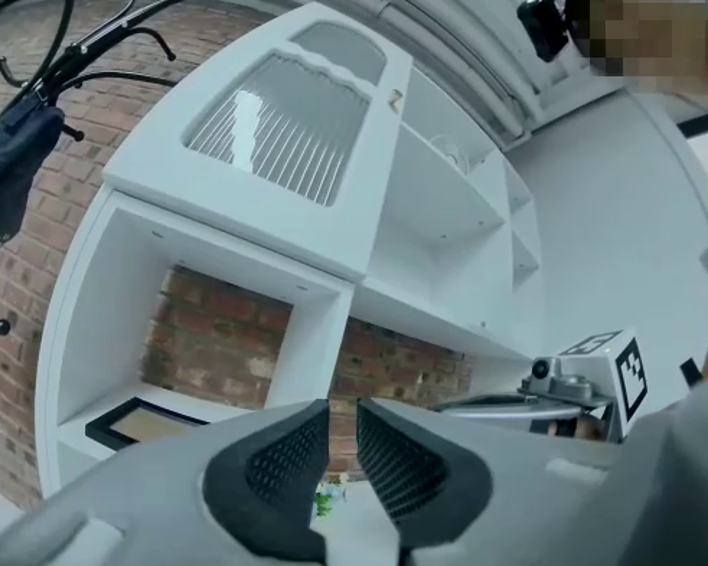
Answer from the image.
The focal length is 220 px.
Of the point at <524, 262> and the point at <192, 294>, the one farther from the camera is the point at <524, 262>.
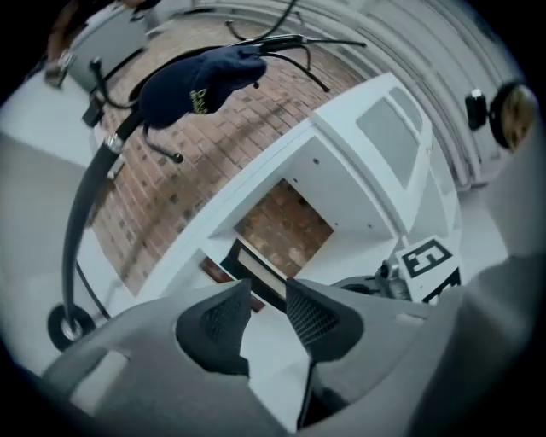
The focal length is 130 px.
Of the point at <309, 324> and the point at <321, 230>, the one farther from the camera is the point at <321, 230>.
